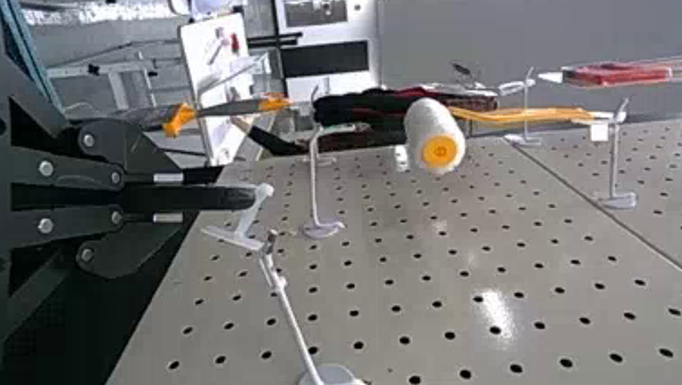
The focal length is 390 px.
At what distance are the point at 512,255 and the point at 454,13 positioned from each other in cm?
428.5

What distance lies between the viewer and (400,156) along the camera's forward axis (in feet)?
1.73

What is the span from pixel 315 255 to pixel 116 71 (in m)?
1.45

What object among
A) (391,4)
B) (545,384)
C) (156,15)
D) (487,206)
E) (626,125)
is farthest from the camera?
(391,4)

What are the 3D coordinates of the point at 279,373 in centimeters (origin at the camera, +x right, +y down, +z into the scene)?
(-3.6, 10.7, 23.1)

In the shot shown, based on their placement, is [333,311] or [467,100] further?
[467,100]

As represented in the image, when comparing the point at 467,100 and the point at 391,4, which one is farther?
the point at 391,4

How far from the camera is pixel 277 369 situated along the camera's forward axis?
234 mm

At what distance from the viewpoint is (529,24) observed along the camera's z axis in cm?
366.0

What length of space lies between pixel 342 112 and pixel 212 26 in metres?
1.41

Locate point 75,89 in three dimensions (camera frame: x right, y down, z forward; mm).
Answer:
(-1004, -390, 1469)

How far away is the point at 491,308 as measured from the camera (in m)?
0.26

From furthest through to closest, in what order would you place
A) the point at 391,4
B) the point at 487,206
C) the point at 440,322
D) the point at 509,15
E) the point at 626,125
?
1. the point at 391,4
2. the point at 509,15
3. the point at 626,125
4. the point at 487,206
5. the point at 440,322

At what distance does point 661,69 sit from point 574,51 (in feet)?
12.25

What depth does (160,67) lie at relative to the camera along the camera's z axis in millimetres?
1437

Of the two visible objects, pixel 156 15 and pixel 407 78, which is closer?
pixel 156 15

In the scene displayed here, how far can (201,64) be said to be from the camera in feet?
4.79

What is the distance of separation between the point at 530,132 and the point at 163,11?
3.20 meters

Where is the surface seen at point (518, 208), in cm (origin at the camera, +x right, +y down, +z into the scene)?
(17.1, 1.6, 37.9)

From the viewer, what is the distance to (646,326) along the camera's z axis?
23.8cm

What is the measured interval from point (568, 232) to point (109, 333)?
1.255 ft

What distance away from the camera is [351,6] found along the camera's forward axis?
4.94 m

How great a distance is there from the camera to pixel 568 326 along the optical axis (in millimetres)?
244
